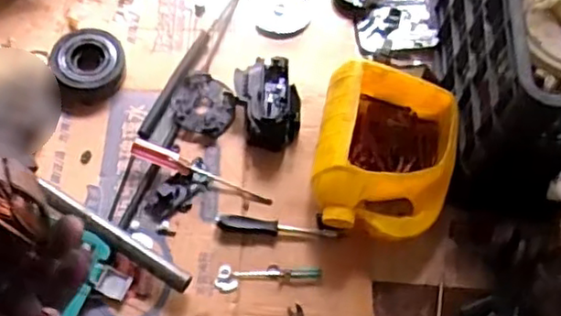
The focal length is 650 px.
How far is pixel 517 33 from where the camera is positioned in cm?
71.0

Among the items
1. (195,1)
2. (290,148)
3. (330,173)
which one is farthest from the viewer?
(195,1)

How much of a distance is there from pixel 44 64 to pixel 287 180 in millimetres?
401

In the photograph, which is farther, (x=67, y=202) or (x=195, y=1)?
(x=195, y=1)

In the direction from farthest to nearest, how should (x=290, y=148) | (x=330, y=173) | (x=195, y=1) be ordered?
(x=195, y=1)
(x=290, y=148)
(x=330, y=173)

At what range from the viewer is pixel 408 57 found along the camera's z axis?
3.389 feet

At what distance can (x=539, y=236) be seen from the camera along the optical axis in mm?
837

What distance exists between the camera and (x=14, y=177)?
308 millimetres

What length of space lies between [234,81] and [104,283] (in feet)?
1.07

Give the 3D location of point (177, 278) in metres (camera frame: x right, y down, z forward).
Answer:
(-0.125, 0.146, 0.786)

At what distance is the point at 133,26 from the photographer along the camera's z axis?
39.82 inches

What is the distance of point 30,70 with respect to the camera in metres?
0.94

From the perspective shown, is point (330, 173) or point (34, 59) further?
point (34, 59)

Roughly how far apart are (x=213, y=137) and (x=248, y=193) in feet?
0.34

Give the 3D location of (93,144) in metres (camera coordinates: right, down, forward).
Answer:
(-0.260, -0.019, 0.899)

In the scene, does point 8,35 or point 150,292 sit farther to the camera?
point 8,35

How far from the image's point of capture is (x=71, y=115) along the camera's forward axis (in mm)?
912

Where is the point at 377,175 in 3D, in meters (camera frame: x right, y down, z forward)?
(0.121, 0.022, 0.812)

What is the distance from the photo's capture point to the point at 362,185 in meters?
0.81

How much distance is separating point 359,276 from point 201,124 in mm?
301

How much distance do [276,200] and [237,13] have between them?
326 mm

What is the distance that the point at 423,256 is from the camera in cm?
88.1

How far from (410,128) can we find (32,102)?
1.766 ft
